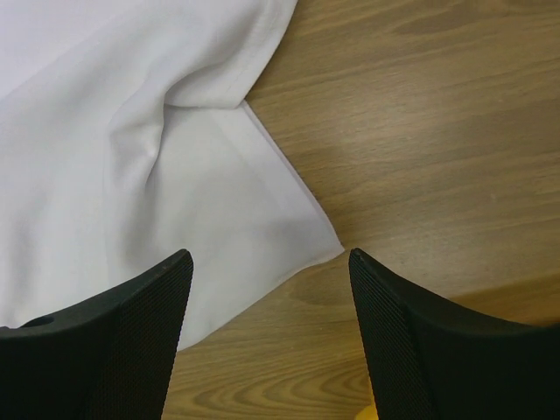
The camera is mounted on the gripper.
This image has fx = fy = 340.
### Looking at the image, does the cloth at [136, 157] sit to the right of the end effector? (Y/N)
N

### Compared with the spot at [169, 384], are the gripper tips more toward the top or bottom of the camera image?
The gripper tips are nearer the top of the camera image than the spot at [169, 384].

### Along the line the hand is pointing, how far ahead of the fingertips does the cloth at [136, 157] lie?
In the pointing direction, the distance still to close between the jaws and the cloth at [136, 157] is 8.7 cm.

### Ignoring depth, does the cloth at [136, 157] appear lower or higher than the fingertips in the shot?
In the shot, the cloth at [136, 157] appears higher than the fingertips.

